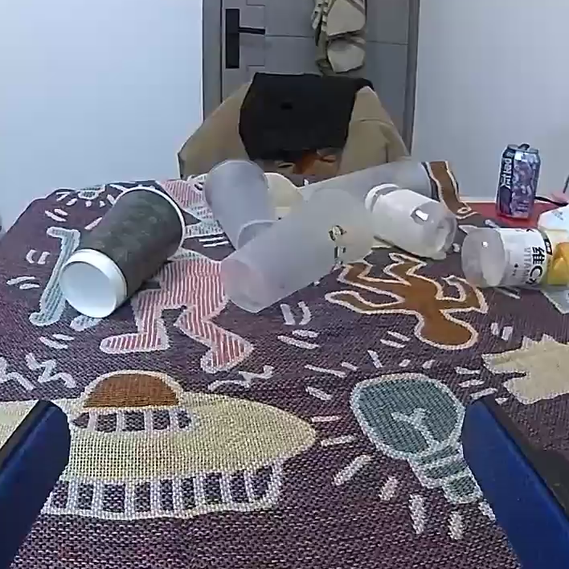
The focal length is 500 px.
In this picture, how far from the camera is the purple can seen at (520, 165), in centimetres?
69.3cm.
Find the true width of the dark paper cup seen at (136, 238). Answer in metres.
0.071m.
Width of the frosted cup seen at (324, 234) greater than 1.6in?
Yep.
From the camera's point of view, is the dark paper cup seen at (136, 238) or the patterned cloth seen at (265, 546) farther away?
The dark paper cup.
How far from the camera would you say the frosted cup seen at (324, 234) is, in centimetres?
47.6cm.
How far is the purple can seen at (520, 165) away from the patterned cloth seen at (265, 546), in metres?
0.685m.
